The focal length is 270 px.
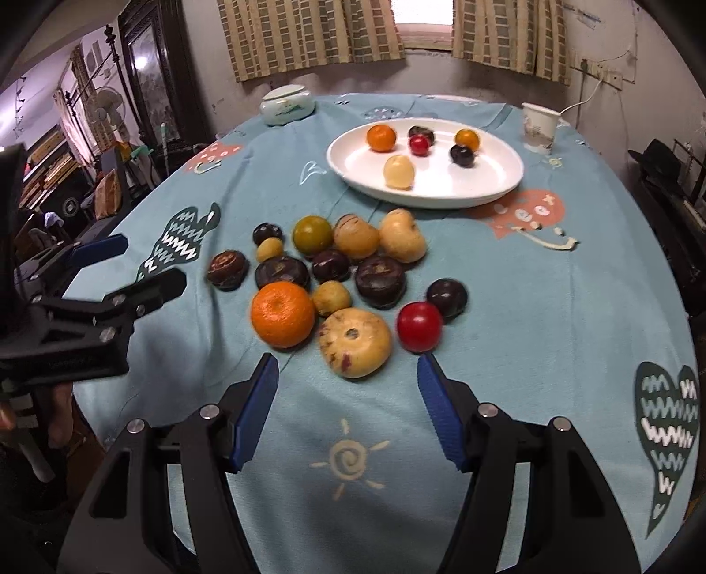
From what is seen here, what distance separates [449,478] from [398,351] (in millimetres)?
92

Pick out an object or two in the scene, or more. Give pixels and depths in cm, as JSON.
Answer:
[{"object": "white oval plate", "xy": [481, 184], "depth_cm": 28.3}, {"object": "paper cup", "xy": [538, 127], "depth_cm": 30.7}, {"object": "speckled yellow fruit", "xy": [354, 341], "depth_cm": 15.7}]

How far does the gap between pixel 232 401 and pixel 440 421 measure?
0.243 feet

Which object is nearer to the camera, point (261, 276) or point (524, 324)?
point (524, 324)

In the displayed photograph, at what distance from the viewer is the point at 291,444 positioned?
146 mm

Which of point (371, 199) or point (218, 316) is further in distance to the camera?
point (371, 199)

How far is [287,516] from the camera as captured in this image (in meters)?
0.114

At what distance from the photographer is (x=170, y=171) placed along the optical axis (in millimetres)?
1424

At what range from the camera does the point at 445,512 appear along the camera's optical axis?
106 mm

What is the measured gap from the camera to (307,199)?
0.310 metres

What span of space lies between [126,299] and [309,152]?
382mm

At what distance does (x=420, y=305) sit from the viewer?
171 millimetres

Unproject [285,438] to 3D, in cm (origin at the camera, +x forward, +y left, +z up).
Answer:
(14.9, 4.0, -9.4)

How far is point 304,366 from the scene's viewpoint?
182 millimetres

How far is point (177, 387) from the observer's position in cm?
17.6

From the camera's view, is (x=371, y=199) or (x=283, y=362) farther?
(x=371, y=199)

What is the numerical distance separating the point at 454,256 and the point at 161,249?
0.356 meters

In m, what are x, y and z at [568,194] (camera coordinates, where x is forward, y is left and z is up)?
(0.258, -0.293, 0.127)
